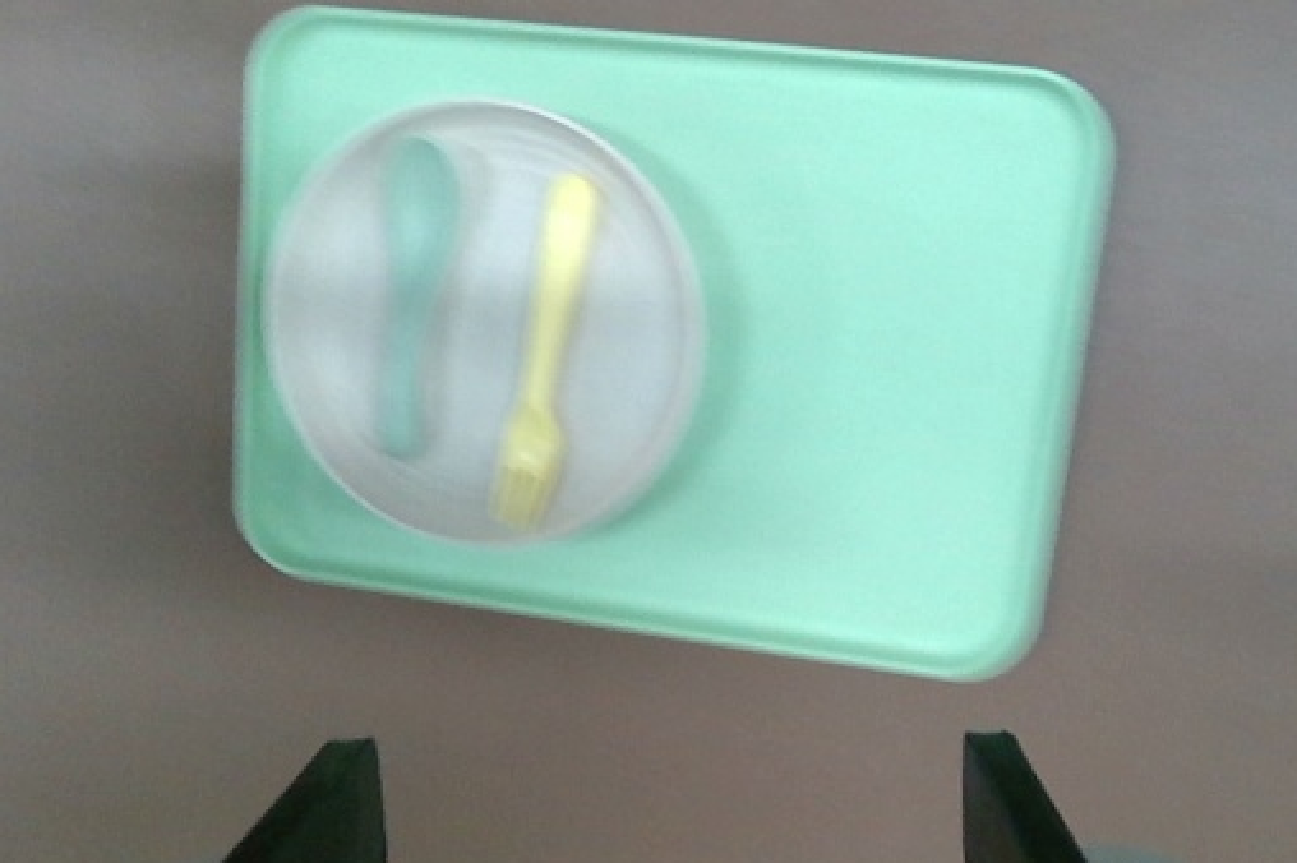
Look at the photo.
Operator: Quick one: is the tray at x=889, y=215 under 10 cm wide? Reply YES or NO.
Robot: NO.
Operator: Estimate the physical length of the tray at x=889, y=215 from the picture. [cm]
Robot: About 38.7 cm.
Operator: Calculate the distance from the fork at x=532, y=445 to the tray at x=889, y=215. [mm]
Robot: Roughly 189 mm.
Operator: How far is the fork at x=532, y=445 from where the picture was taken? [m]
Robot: The camera is 0.450 m from the fork at x=532, y=445.
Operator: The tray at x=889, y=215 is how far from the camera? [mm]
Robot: It's about 423 mm away.
